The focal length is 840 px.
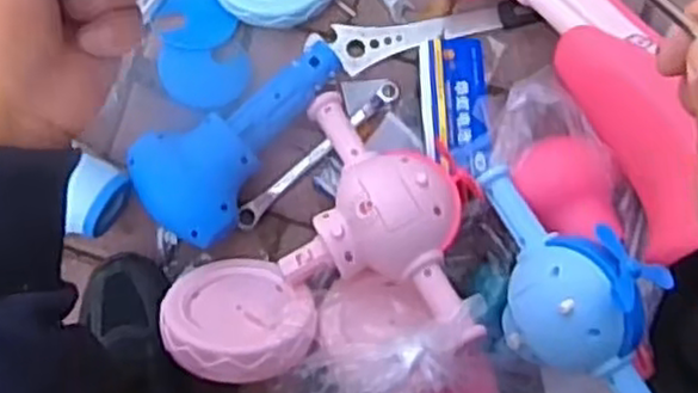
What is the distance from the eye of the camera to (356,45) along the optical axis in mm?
893

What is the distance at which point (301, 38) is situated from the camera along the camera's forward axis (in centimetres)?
90.0

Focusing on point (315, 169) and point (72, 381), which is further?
point (315, 169)

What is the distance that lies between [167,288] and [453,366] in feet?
0.935

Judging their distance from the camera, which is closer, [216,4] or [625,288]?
[625,288]

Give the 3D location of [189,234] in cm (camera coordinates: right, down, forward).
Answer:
(-15.5, 3.7, 81.5)

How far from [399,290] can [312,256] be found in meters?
0.093

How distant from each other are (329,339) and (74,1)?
0.495 meters

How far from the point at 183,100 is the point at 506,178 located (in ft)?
1.094

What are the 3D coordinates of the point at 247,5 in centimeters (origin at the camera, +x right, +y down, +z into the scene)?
(-10.4, -19.6, 85.5)

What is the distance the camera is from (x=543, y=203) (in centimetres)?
82.2

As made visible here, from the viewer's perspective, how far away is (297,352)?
76.5cm

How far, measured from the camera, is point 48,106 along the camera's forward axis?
1.068 feet

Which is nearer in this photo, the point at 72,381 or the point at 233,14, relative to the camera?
the point at 72,381

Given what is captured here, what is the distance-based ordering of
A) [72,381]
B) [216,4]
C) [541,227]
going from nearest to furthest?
1. [72,381]
2. [541,227]
3. [216,4]

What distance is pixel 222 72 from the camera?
869 mm

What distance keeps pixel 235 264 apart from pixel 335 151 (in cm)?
15.4

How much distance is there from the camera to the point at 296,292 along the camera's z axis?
2.667 ft

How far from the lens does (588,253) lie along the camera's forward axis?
0.741 meters

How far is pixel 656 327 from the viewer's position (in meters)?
0.840

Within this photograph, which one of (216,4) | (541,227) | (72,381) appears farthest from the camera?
(216,4)

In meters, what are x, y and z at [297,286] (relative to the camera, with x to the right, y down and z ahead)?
(-0.049, 0.085, 0.813)

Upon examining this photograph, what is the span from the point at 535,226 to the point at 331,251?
0.189m
